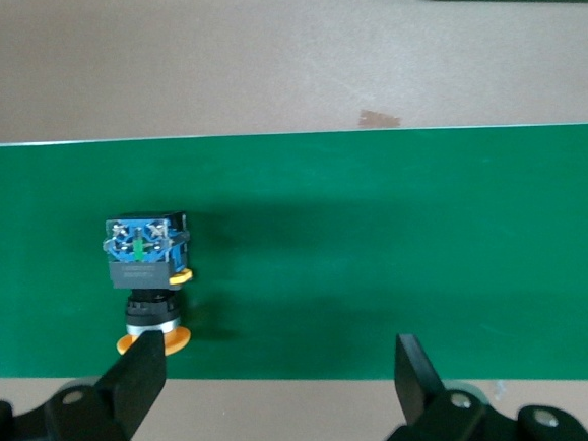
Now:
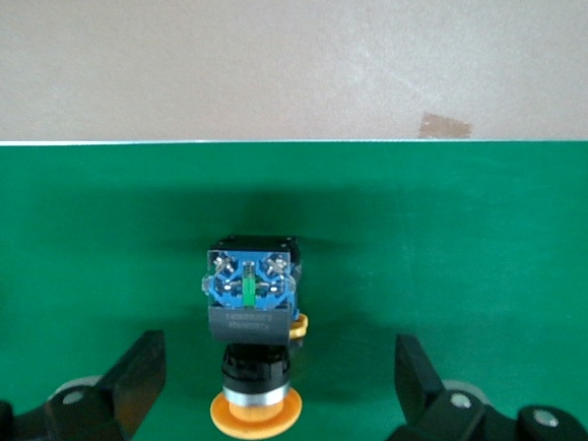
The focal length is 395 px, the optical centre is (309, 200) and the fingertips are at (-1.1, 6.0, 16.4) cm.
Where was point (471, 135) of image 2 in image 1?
[400, 126]
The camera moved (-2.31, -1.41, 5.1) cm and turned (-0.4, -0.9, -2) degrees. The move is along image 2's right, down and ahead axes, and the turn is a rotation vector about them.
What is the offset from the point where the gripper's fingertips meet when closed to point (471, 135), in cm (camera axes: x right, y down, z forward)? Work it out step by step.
In image 1: (400, 126)
Lens distortion: small
With the camera's turn undone = (400, 126) rotated by (0.4, 0.9, 2) degrees = (409, 126)
Parallax in x = 409 - 471 = -62 px
Pixels from centre = 409 - 309 = 100 px
Depth = (focal length · move right - pixels from centre · move ahead) / parallax = (395 · (-2.31) - 100 · 5.1) / (-62) = (-912.45 - 510) / (-62) = -1422.45 / (-62) = 22.9 cm
Right of the camera = (x - centre x) · depth / focal length = (471 - 309) · 22.9 / 395 = 9.4 cm
Down from the camera = (y - centre y) · depth / focal length = (135 - 200) · 22.9 / 395 = -3.8 cm
From the fingertips = (right, down, depth) - fingertips = (9.4, -3.8, 22.9) - (-1.1, 6.0, 16.4) = (10.5, -9.8, 6.5) cm
Between the fingers? no
